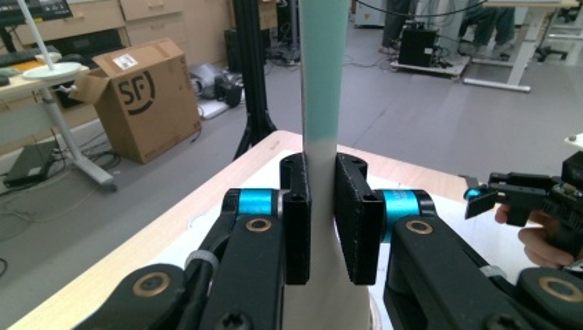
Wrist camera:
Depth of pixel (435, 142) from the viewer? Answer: About 1.94 m.
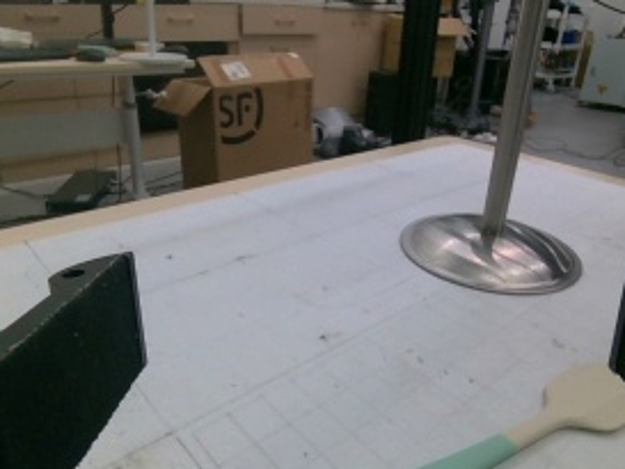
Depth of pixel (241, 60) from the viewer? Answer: About 1.99 m.
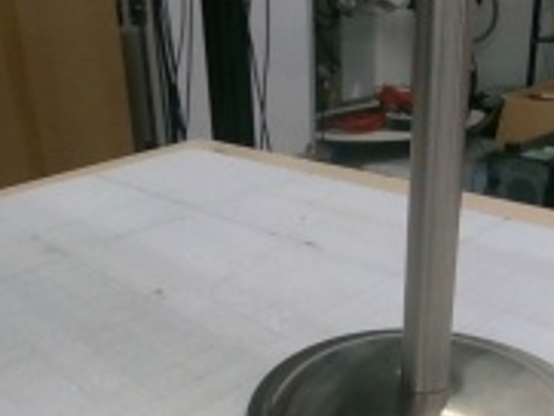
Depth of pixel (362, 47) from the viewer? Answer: About 3.26 m.
